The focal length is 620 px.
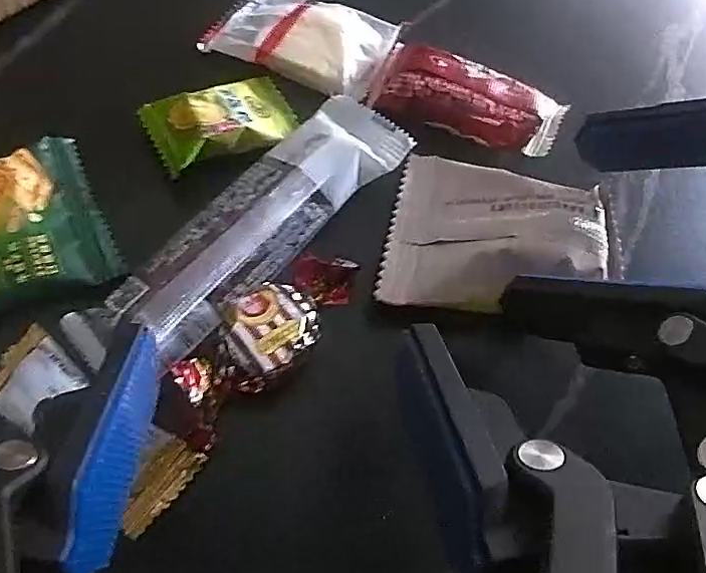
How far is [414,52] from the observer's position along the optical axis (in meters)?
0.191

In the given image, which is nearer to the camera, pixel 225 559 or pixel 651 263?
pixel 225 559

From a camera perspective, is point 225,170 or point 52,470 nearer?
point 52,470

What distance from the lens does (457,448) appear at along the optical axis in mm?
85

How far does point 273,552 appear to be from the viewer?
14.0 centimetres

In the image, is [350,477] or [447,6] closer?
[350,477]

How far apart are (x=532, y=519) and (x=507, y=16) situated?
0.214 m

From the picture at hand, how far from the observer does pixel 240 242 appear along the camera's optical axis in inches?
6.11

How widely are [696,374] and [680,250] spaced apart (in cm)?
10.9

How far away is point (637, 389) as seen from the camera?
0.564 feet

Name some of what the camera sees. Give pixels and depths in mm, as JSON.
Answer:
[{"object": "foil candies", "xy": [259, 333], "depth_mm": 145}]

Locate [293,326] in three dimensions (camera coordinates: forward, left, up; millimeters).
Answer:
(147, 14, -10)

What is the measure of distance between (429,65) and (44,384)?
0.147 meters

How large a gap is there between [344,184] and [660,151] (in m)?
0.090

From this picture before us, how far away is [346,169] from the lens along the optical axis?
170 mm

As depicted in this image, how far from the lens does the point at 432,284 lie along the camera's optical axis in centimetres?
16.7

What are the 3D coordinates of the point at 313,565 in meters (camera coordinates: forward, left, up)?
(0.140, 0.008, -0.069)

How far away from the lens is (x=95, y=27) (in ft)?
0.643
